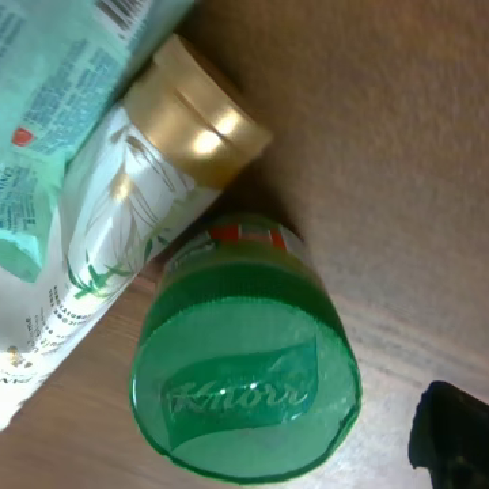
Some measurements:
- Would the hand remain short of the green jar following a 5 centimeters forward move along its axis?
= No
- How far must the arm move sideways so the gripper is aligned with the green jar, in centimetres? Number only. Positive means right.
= 1.6
